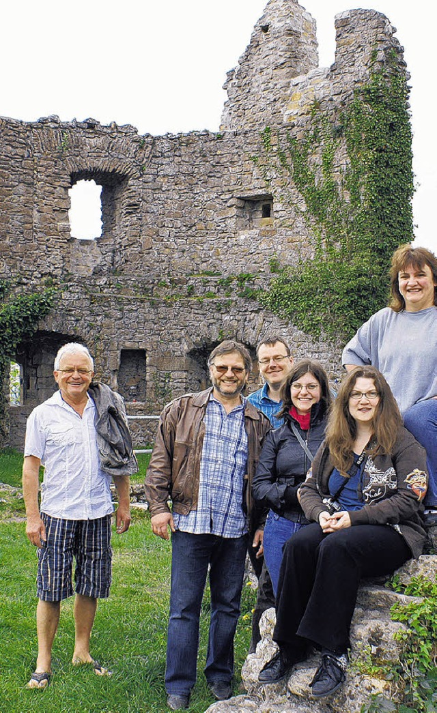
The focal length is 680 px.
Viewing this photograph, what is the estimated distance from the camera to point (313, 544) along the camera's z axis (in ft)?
10.8

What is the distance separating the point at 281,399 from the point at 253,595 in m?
2.21

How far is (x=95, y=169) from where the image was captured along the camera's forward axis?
1489 cm

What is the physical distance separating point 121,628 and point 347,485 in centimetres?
235

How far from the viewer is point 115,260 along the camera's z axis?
15.1m

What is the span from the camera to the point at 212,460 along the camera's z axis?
3.96 meters

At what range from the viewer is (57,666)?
422 centimetres

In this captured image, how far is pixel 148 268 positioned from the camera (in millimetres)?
14977

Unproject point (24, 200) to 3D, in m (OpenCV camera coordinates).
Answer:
(-4.17, -3.34, 14.59)

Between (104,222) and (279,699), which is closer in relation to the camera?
(279,699)

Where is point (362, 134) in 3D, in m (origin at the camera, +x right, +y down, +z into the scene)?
(2.79, -4.30, 13.16)

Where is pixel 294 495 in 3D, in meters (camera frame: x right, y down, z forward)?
(0.42, 0.77, 3.73)

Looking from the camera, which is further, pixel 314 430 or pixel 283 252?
pixel 283 252

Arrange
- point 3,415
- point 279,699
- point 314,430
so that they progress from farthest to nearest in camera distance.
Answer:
point 3,415 > point 314,430 > point 279,699

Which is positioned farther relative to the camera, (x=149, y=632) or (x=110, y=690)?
(x=149, y=632)

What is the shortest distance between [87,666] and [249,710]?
1.35 meters

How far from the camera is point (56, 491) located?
13.3ft

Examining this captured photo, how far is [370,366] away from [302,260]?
10.5 meters

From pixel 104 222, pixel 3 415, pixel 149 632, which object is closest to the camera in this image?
pixel 149 632

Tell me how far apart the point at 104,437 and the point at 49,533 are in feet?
2.12

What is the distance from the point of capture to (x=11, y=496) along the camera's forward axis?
9.07 meters

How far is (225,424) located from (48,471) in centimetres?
110

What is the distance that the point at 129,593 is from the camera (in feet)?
18.6
